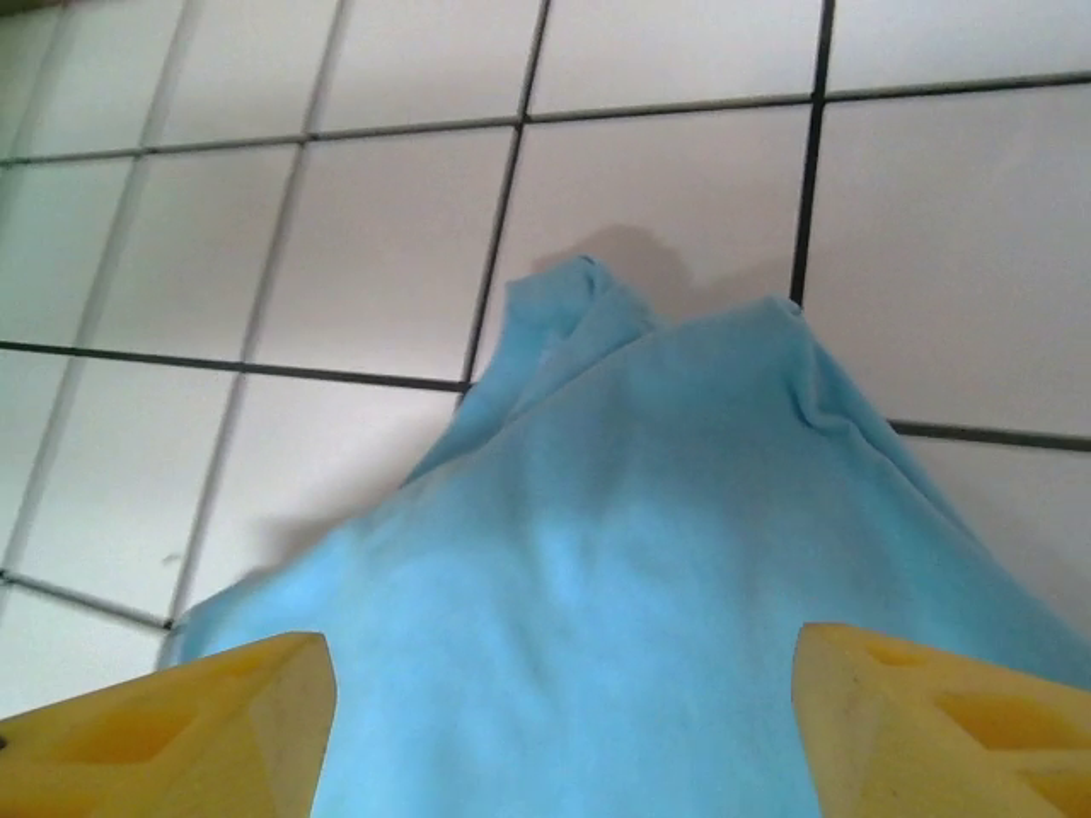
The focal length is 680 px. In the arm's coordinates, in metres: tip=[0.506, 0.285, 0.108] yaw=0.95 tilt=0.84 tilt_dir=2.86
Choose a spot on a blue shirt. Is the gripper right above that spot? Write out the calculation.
Blue shirt: at (648, 546)
Going straight down, the gripper lands at: (670, 651)
Error right in the image ~ -0.003 m
Error up in the image ~ 0.025 m
Image right, in the arm's axes = (cos(yaw), sin(yaw)) = (cos(0.95), sin(0.95)) = (0.582, 0.813)
Image up, in the arm's axes = (-sin(yaw), cos(yaw)) = (-0.813, 0.582)
Move = error right * image right + error up * image up = -0.003 * (0.582, 0.813) + 0.025 * (-0.813, 0.582) = (-0.022, 0.012) m
New position = tip + move = (0.506, 0.285) + (-0.022, 0.012) = (0.484, 0.297) m
Length of the move = sqrt((-0.022)**2 + 0.012**2) = 0.025 m
Lined up (within 0.02 m)? 0.025 >= 0.02, so no
